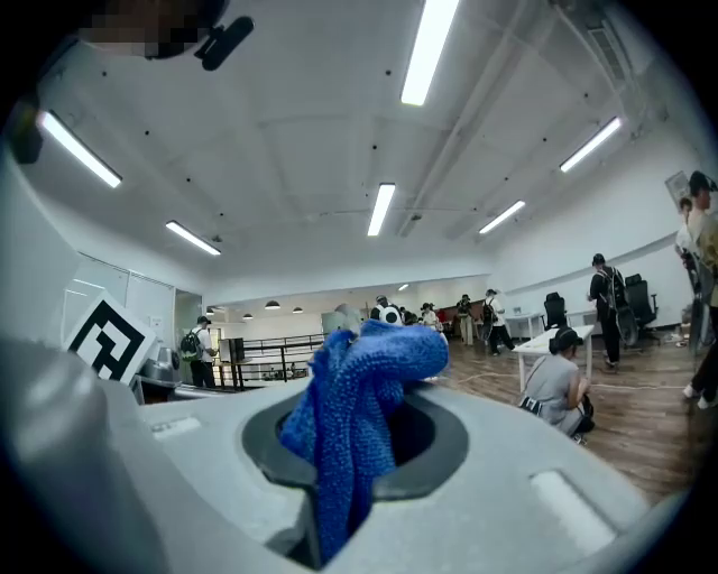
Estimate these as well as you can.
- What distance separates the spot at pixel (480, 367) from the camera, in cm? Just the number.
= 283.1
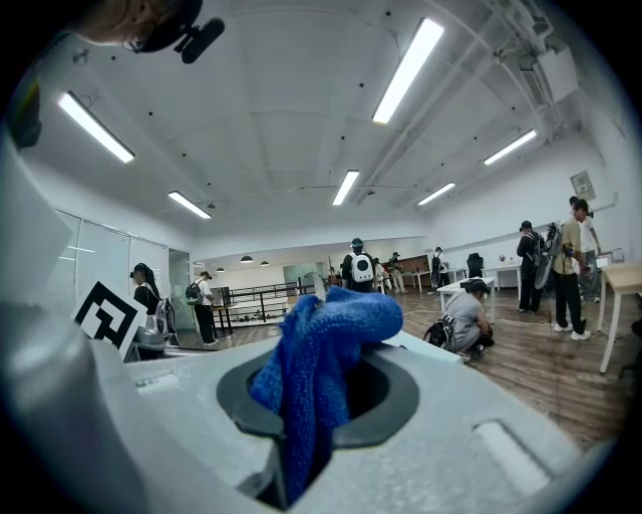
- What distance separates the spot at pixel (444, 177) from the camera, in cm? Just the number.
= 317.8
